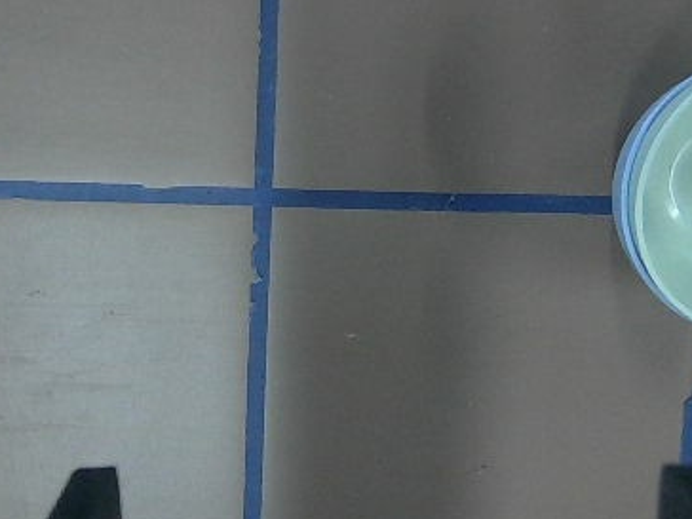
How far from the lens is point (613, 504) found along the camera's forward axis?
51.4cm

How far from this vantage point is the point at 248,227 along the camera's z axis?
0.472 m

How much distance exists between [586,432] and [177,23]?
316 mm

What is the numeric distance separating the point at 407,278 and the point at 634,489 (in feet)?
0.576

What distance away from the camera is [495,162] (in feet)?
1.567

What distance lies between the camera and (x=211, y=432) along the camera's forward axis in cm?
48.9

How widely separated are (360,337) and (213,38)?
0.587ft

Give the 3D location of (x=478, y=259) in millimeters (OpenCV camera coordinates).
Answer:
(71, 0, 485)

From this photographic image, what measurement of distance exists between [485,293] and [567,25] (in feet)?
0.491

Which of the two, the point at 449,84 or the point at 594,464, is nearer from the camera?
the point at 449,84

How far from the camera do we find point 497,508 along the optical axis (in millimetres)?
509

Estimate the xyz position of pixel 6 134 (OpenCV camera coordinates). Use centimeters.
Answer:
(-18.0, -6.6, 45.3)

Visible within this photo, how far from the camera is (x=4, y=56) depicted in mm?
447

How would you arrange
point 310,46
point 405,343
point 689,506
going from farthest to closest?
point 405,343 → point 310,46 → point 689,506

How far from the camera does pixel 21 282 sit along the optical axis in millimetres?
466

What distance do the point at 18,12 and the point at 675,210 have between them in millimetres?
362

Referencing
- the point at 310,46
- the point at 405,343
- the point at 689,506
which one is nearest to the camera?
the point at 689,506

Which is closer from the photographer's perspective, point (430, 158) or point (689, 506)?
point (689, 506)

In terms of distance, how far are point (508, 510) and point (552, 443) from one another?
4.5 centimetres

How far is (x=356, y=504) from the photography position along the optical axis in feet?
1.647

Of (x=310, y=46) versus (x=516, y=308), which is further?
(x=516, y=308)

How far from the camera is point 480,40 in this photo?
46.6cm

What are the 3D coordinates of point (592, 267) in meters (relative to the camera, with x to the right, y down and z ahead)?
(0.134, 0.004, 0.492)
